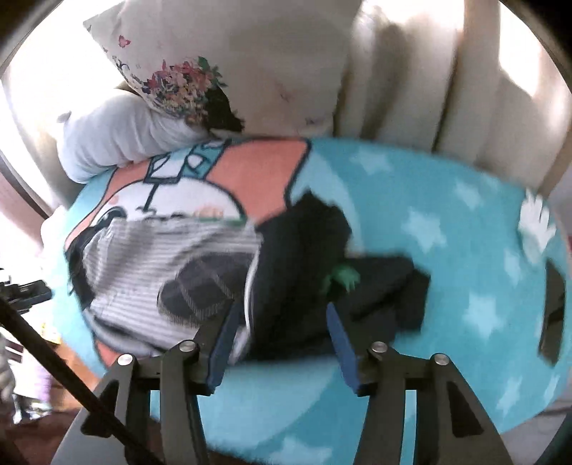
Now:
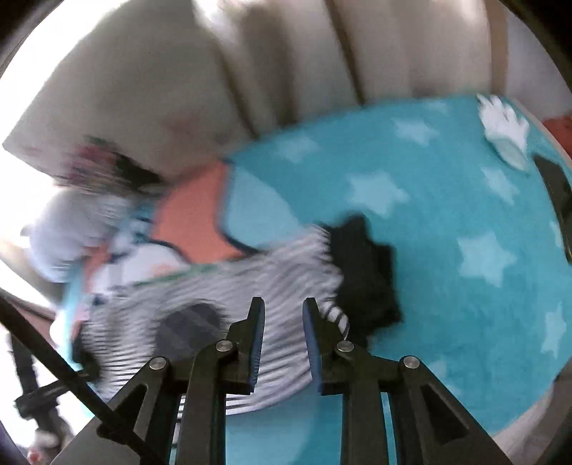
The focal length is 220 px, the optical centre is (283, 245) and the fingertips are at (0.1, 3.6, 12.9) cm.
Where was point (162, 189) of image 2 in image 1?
[234, 139]
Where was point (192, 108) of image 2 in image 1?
[303, 82]
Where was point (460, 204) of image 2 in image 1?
[480, 267]
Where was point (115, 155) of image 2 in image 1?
[211, 83]
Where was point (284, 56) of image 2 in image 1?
[396, 83]
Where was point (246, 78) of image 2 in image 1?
[359, 83]
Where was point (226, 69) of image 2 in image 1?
[349, 68]
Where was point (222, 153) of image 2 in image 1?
[304, 133]
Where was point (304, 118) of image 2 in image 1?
[384, 140]
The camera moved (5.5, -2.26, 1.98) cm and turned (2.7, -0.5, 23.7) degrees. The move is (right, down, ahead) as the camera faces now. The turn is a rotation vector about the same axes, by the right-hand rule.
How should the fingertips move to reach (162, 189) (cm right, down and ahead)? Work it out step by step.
Match in image 1: (234, 139)
Lens distortion: too large to triangulate
Estimated depth ≈ 26.8 cm
Right of the camera ≈ -16.9 cm
Down from the camera ≈ -7.9 cm
Offset = (right, down, depth) − fingertips = (-16.9, -7.9, 26.8) − (0.1, 3.6, 12.9) = (-17.0, -11.5, 13.9) cm
Would the fingertips close on that exact spot? no
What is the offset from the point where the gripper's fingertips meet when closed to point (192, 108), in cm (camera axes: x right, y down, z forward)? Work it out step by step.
Match in image 1: (303, 82)
Lens distortion: too large to triangulate
Estimated depth ≈ 17.8 cm
Right of the camera ≈ -9.3 cm
Down from the camera ≈ -14.0 cm
Offset = (right, down, depth) − fingertips = (-9.3, -14.0, 17.8) − (0.1, 3.6, 12.9) = (-9.4, -17.6, 4.9) cm
Would the fingertips close on that exact spot? no
